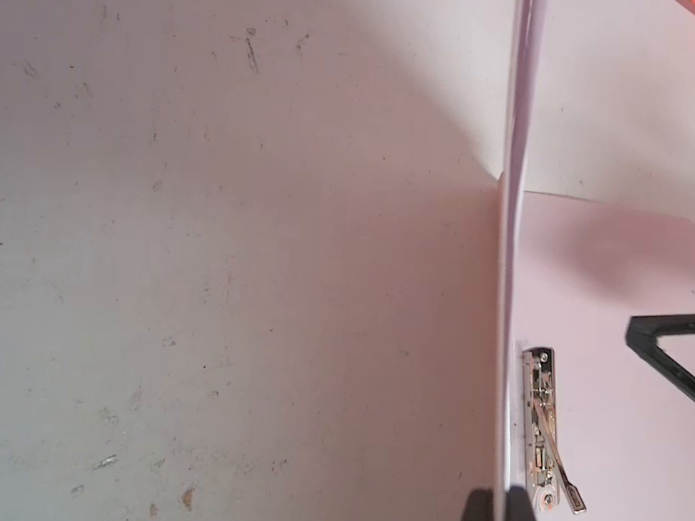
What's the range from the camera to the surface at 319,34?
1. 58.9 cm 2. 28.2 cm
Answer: 2
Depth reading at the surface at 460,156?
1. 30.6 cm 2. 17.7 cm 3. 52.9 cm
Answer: 1
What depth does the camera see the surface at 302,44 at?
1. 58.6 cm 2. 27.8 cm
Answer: 2
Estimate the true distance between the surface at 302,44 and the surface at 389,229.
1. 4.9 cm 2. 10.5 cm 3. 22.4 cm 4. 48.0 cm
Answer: 2
